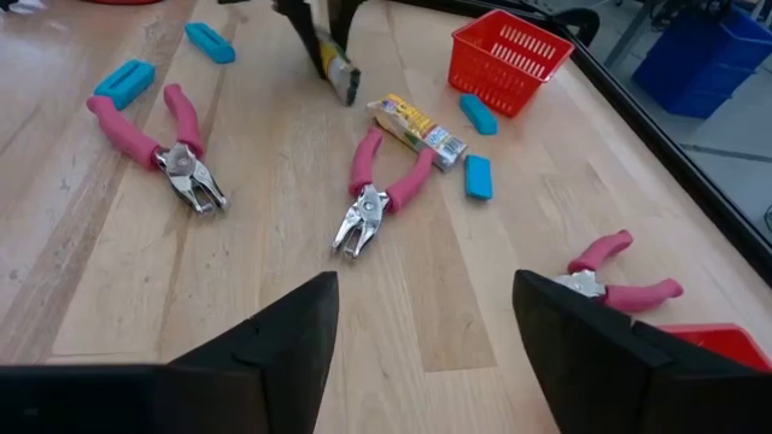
How wide is the yellow packet seen at 403,121 where the fingers would close on it in mm? Somewhere near 30 millimetres.
What is the maximum extent of the yellow packet seen at 403,121 in mm? It comes to about 90 millimetres.
Figure out whether the red basket seen at 521,47 or the blue Ticonderoga eraser seen at 129,80 is nearer the camera. It looks like the blue Ticonderoga eraser is nearer.
